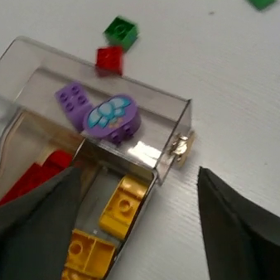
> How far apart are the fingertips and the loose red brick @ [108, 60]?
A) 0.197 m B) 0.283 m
B
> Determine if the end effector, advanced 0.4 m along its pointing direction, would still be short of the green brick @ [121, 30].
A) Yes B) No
B
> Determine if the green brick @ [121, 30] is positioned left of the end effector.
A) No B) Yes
B
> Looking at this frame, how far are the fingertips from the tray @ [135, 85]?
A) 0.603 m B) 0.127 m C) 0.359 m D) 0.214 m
D
